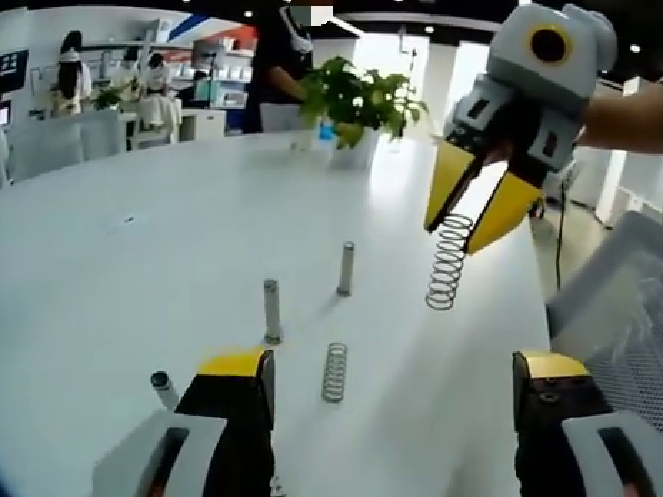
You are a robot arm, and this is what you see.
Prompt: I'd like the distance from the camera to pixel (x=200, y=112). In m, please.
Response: about 2.735 m

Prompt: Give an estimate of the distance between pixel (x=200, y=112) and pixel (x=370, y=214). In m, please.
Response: about 2.968 m

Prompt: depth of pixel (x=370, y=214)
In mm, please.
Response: about 536 mm

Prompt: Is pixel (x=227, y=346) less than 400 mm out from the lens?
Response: yes

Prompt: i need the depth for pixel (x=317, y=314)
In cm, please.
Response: about 28.4 cm

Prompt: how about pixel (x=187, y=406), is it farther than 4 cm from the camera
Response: yes

